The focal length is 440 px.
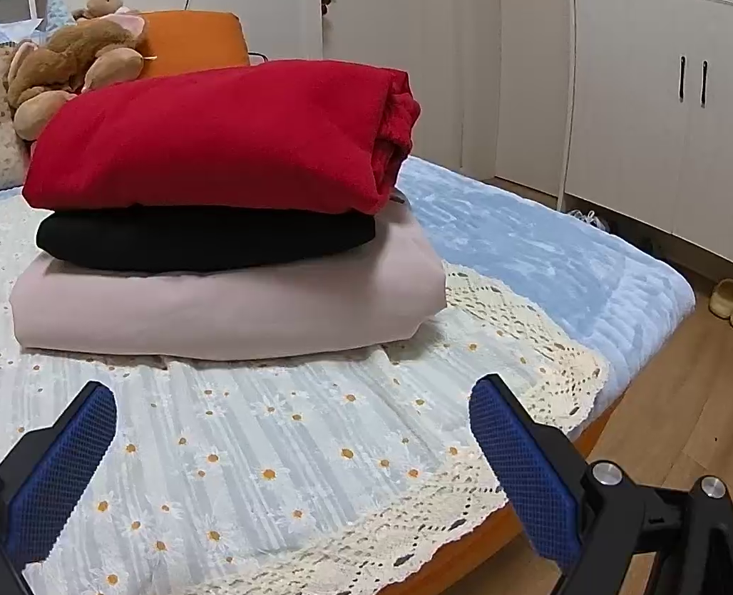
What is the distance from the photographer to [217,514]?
165 mm

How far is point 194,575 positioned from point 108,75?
93.7 cm

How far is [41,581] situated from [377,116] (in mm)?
289

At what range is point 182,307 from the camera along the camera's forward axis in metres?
0.234

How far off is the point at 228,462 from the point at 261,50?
154.1 centimetres

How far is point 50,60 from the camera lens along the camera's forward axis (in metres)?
0.667

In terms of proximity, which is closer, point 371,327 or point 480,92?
point 371,327

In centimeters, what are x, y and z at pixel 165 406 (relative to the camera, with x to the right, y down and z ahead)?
(-10.5, 6.1, 21.4)

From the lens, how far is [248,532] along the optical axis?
0.530 ft

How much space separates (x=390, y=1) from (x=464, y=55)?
436 millimetres

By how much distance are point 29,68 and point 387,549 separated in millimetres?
1067

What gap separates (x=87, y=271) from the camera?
0.243 m

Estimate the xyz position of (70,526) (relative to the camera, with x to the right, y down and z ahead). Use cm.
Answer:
(-12.1, 10.5, 13.9)

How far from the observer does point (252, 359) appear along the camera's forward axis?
9.92 inches

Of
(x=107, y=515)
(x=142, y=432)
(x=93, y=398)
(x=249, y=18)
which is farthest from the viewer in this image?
(x=249, y=18)

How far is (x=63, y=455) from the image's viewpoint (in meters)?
0.071

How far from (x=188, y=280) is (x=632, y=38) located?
4.866 ft

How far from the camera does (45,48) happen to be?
66.1 cm

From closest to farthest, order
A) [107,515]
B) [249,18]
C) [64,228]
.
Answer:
[107,515] < [64,228] < [249,18]

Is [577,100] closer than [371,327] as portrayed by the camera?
No

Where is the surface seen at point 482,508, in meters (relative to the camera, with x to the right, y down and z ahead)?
(0.057, 0.098, 0.184)

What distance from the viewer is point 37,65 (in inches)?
25.76

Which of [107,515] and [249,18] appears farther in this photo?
[249,18]
